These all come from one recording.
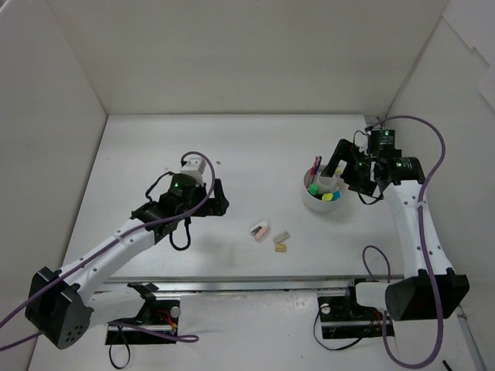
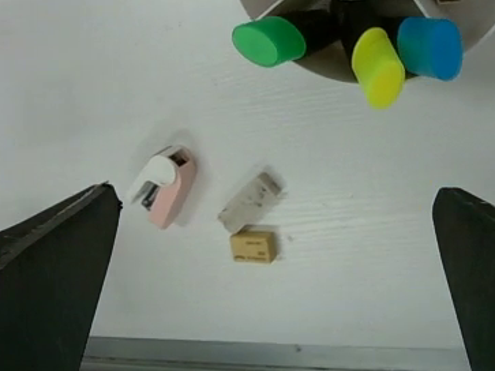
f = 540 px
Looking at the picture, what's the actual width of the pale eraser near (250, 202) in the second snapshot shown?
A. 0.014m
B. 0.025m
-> B. 0.025m
